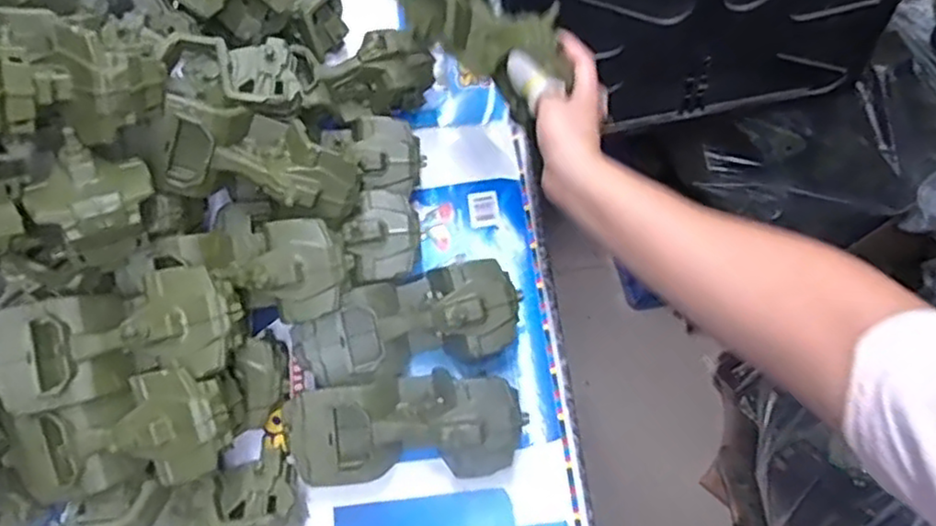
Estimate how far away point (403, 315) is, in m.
0.559
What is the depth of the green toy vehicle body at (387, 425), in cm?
56.4
